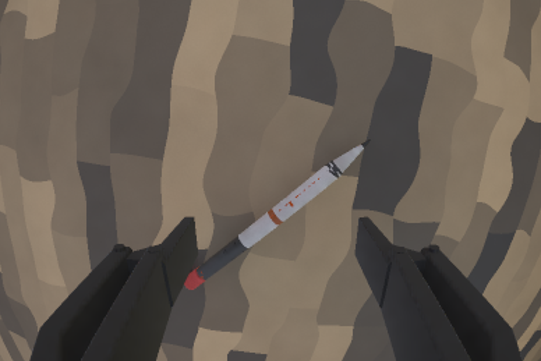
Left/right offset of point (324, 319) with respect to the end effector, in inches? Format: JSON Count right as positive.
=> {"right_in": 1.2}
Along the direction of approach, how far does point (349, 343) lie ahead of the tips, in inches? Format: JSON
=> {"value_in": 0.8}
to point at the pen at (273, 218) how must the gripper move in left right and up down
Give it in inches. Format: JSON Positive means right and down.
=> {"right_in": -0.1, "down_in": -0.3}
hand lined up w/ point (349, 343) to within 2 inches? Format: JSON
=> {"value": false}
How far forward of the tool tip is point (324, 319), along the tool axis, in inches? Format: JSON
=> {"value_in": 0.7}
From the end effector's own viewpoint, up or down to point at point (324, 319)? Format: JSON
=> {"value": "down"}
